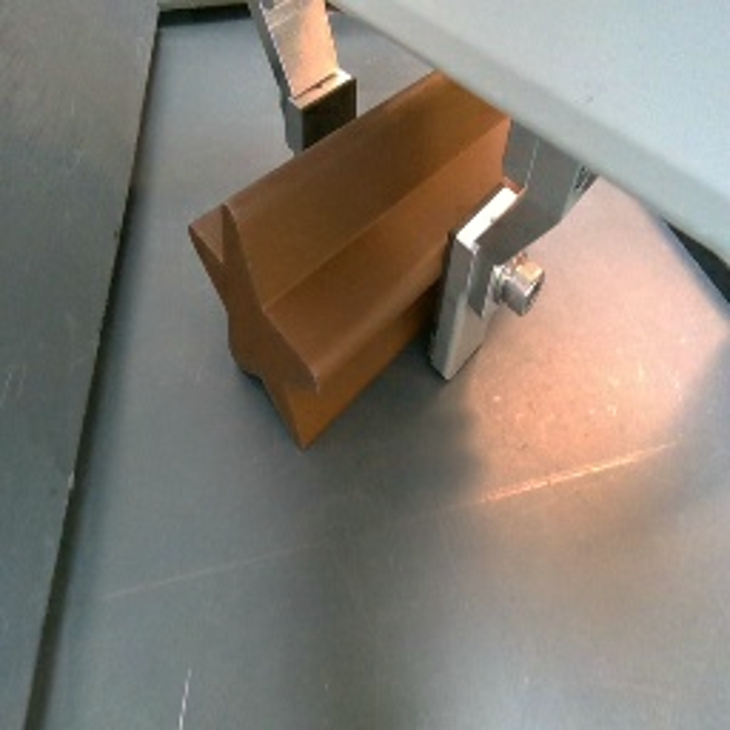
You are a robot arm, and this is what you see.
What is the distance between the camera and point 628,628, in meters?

0.102m.

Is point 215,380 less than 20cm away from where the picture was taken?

Yes.

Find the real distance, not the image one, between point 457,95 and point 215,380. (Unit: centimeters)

9.8cm.

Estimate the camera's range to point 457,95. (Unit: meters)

0.135m.

